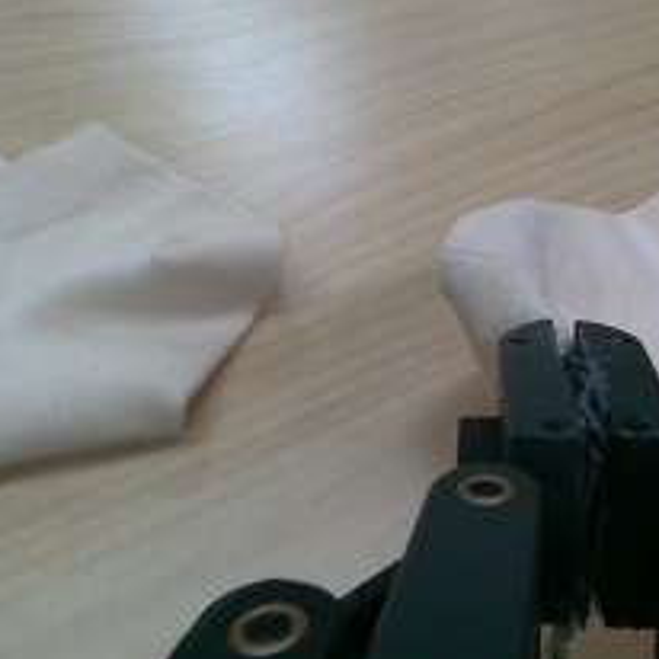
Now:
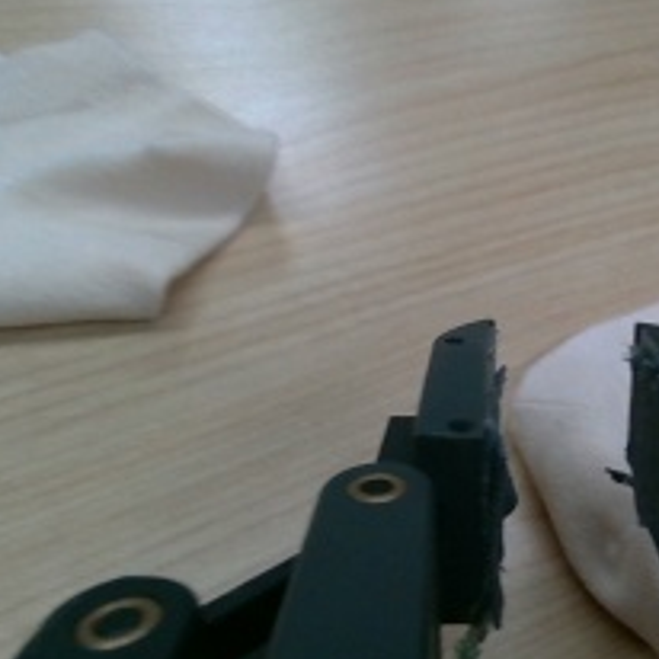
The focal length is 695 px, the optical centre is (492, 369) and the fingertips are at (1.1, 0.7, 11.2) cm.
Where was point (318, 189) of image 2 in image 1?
[330, 269]
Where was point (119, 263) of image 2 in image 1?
[137, 386]
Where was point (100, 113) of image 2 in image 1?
[106, 212]
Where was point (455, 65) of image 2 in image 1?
[461, 109]
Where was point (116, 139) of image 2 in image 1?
[123, 243]
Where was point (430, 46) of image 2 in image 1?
[433, 89]
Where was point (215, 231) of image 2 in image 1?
[230, 333]
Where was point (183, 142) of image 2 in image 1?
[189, 248]
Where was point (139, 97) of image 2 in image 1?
[143, 190]
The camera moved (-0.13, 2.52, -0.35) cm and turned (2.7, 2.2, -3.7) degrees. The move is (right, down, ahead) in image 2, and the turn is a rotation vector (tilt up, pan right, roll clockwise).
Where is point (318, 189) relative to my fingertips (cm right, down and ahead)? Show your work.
Match in image 1: (330, 269)
Lens distortion: small
With the camera's turn undone = (330, 269) rotated by (-2.7, -2.2, 3.7) degrees = (308, 290)
Parallax in y = 290 - 189 = 101 px
Pixels from centre = 290 - 369 = -79 px
Depth = (focal length * move down - pixels from centre * move ahead) / parallax = (695 * 2.52 - (-79) * (-0.35)) / 101 = (1751.4 - 27.65) / 101 = 1723.75 / 101 = 17.1 cm
Right of the camera = (x - centre x) * depth / focal length = (318 - 492) * 17.1 / 695 = -4.3 cm
Down from the camera = (y - centre y) * depth / focal length = (189 - 369) * 17.1 / 695 = -4.4 cm
From the fingertips = (right, down, depth) - fingertips = (-4.3, -4.4, 17.1) - (1.1, 0.7, 11.2) = (-5.4, -5.1, 5.9) cm
Between the fingers? no
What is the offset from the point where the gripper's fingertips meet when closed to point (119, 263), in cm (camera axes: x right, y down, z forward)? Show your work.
Match in image 1: (137, 386)
Lens distortion: small
With the camera's turn undone = (137, 386) rotated by (-2.7, -2.2, 3.7) degrees = (101, 395)
Parallax in y = 395 - 263 = 132 px
Pixels from centre = 395 - 369 = 26 px
Depth = (focal length * move down - pixels from centre * move ahead) / parallax = (695 * 2.52 - 26 * (-0.35)) / 132 = (1751.4 - (-9.1)) / 132 = 1760.5 / 132 = 13.3 cm
Right of the camera = (x - centre x) * depth / focal length = (119 - 492) * 13.3 / 695 = -7.1 cm
Down from the camera = (y - centre y) * depth / focal length = (263 - 369) * 13.3 / 695 = -2.0 cm
From the fingertips = (right, down, depth) - fingertips = (-7.1, -2.0, 13.3) - (1.1, 0.7, 11.2) = (-8.2, -2.7, 2.1) cm
Between the fingers? no
